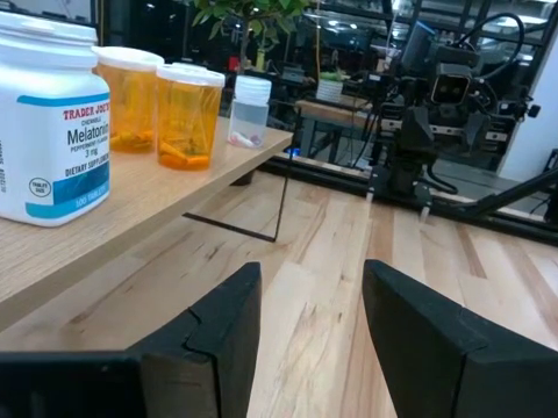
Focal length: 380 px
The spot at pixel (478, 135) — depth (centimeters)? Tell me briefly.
I'd say 50.8 cm.
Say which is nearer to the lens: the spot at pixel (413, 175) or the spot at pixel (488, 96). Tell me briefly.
Closer: the spot at pixel (488, 96)
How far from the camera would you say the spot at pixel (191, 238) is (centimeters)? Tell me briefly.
47.9 cm from the camera.
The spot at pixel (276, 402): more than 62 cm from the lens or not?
No.
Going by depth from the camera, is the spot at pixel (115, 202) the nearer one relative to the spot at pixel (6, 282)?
No.
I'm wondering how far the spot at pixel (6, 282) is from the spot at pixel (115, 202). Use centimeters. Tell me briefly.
Around 7.7 cm, point to point.
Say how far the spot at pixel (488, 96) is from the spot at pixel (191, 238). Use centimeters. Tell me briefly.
roughly 44.8 cm
